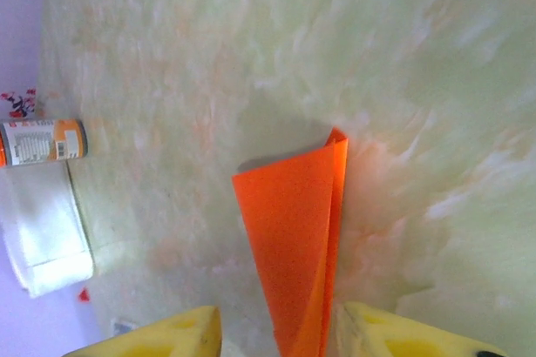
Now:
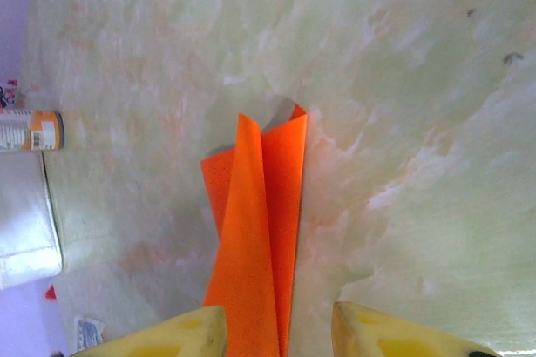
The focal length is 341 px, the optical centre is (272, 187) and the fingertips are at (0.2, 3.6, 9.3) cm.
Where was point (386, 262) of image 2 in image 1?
[450, 274]
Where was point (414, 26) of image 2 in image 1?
[481, 16]
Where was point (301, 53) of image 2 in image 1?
[344, 52]
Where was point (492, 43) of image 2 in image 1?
out of view
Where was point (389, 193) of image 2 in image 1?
[452, 202]
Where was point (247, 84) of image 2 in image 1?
[282, 86]
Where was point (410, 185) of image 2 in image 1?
[477, 192]
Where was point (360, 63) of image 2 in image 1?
[415, 61]
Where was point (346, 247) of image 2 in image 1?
[402, 258]
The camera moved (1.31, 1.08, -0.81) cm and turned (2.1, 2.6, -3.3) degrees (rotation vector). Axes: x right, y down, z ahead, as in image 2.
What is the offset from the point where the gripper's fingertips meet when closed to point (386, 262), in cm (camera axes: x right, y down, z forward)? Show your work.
Match in image 1: (450, 274)
Lens distortion: small
Corrected for the turn = (450, 274) rotated by (-2.1, -2.6, 3.3) degrees = (427, 295)
Disparity in x = 427 - 386 = 41 px
Pixels from centre = 427 - 272 = 155 px
Depth = (focal length * move right - pixels from centre * move ahead) / disparity = (341 * 1.31 - 155 * (-0.81)) / 41 = (446.71 - (-125.55)) / 41 = 572.26 / 41 = 14.0 cm
Right of the camera = (x - centre x) * depth / focal length = (386 - 272) * 14.0 / 341 = 4.7 cm
Down from the camera = (y - centre y) * depth / focal length = (262 - 187) * 14.0 / 341 = 3.1 cm
Offset = (right, down, depth) - fingertips = (4.7, 3.1, 14.0) - (0.2, 3.6, 9.3) = (4.5, -0.5, 4.7) cm
Between the fingers? no
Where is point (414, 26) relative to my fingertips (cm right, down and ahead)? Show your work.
Match in image 1: (481, 16)
Lens distortion: small
Corrected for the turn = (481, 16) rotated by (-2.1, -2.6, 3.3) degrees = (466, 47)
Disparity in x = 466 - 414 = 52 px
Pixels from centre = 466 - 272 = 194 px
Depth = (focal length * move right - pixels from centre * move ahead) / disparity = (341 * 1.31 - 194 * (-0.81)) / 52 = (446.71 - (-157.14)) / 52 = 603.85 / 52 = 11.6 cm
Right of the camera = (x - centre x) * depth / focal length = (414 - 272) * 11.6 / 341 = 4.8 cm
Down from the camera = (y - centre y) * depth / focal length = (26 - 187) * 11.6 / 341 = -5.5 cm
Offset = (right, down, depth) - fingertips = (4.8, -5.5, 11.6) - (0.2, 3.6, 9.3) = (4.6, -9.1, 2.3) cm
Between the fingers? no
